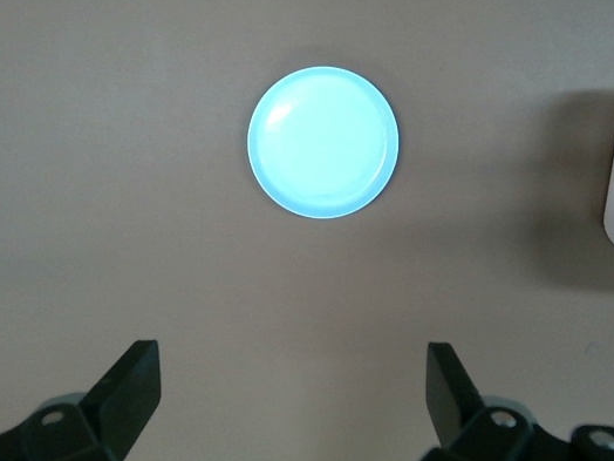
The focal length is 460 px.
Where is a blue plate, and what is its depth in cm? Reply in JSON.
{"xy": [322, 142], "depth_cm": 57.3}
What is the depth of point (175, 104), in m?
0.576
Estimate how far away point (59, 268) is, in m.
0.612
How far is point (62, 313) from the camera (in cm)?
62.1
